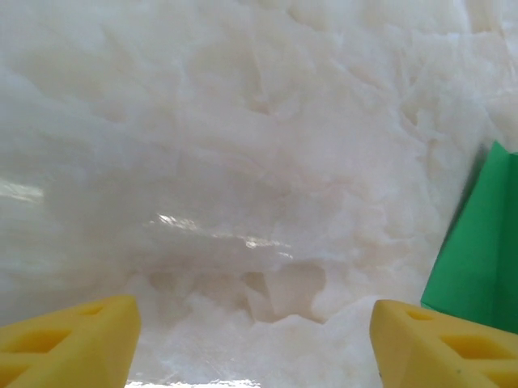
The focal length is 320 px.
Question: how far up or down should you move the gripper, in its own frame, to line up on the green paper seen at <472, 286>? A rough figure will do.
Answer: 5 centimetres down.

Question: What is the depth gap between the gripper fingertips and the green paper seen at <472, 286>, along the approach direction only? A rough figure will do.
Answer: Around 7 centimetres.

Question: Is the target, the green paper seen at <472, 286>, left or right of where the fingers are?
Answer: Right.

